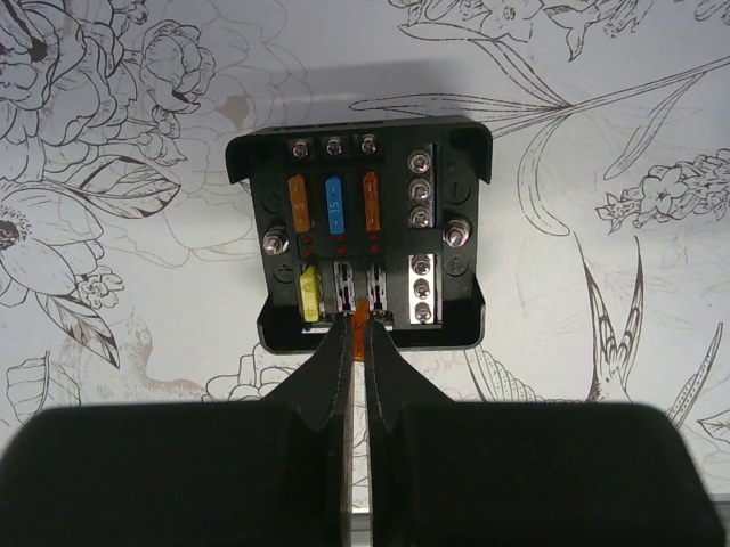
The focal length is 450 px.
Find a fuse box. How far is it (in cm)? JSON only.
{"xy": [366, 205], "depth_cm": 15.6}
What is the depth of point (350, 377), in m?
0.09
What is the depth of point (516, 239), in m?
0.19
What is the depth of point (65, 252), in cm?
20.3
